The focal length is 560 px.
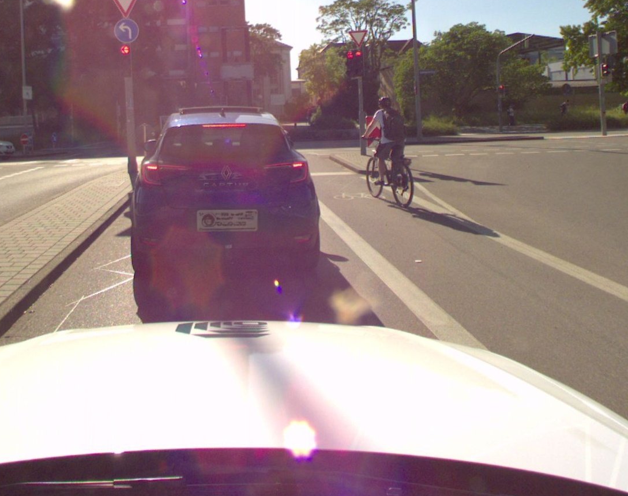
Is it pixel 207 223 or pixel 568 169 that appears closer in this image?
pixel 207 223

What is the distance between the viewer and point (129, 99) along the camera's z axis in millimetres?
49428

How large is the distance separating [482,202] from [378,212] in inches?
79.4

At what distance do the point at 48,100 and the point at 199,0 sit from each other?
34.4 metres

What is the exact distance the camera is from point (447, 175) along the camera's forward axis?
13244 millimetres

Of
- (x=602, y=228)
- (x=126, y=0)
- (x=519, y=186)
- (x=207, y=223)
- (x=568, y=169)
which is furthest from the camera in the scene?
(x=568, y=169)

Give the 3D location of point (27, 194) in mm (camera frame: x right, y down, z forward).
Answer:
(-5832, -953, 10672)

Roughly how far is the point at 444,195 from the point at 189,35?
71404mm

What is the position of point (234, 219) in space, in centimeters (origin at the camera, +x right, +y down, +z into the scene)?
(-75, -25, 522)

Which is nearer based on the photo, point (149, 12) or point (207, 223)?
point (207, 223)

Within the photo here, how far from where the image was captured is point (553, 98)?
5870cm

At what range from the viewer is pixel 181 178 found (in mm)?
4884

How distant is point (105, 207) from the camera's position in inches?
325

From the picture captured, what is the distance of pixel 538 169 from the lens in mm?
14077

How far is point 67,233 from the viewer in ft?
21.1

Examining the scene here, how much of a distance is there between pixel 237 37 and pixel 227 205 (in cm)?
7579

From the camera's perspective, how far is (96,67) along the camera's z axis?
151ft

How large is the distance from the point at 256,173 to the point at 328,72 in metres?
72.7

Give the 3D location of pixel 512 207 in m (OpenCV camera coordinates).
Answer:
(2.93, -0.67, 9.30)

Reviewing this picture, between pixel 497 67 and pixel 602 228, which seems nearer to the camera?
pixel 602 228

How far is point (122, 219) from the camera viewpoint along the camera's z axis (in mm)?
7817

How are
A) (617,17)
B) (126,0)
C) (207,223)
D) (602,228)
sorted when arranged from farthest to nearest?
(617,17) > (126,0) > (602,228) > (207,223)

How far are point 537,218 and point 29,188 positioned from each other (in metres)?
9.73
